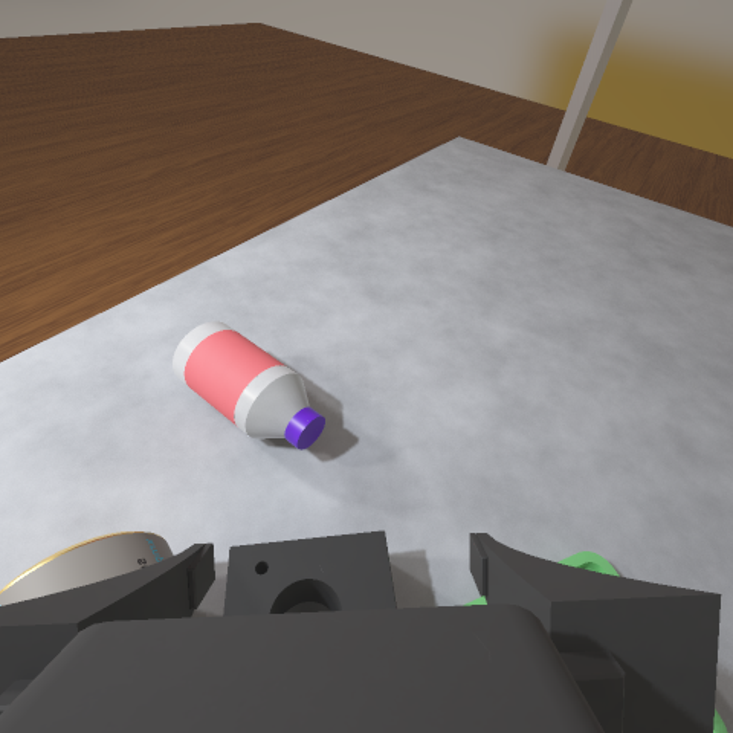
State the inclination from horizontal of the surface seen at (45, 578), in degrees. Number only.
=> 3
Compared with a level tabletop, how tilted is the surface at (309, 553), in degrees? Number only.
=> 0
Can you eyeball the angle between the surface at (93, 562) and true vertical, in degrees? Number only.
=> 69
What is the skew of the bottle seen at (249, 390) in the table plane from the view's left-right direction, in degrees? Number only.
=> 39
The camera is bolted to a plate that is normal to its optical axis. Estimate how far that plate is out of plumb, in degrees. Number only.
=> 45
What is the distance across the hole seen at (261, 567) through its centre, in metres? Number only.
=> 0.007
